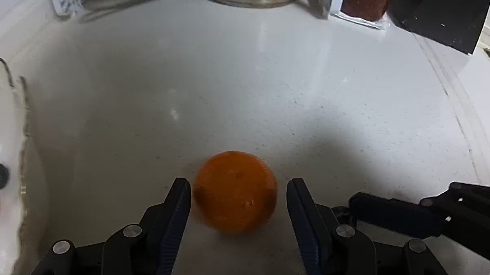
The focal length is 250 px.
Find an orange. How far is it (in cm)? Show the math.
Pixel: (235, 188)
Edge pixels: (215, 155), (257, 227)
Size in the image = √((257 − 215)² + (227 − 155)²) = 83 px
Actual size ≈ 4.2 cm
Depth = focal length × actual size / size in the image = 250 × 4.2 / 83 = 12.7 cm
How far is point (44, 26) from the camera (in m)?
0.29
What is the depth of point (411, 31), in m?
0.31
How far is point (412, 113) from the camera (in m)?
0.20
